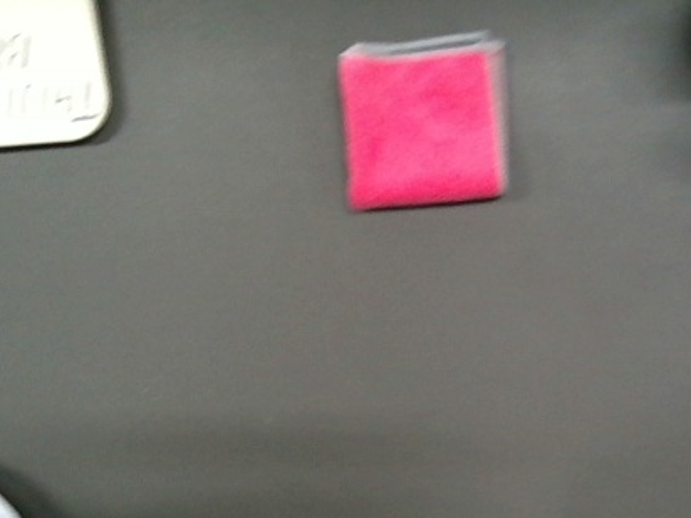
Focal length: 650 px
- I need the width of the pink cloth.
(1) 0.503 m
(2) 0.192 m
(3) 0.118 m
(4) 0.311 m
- 3
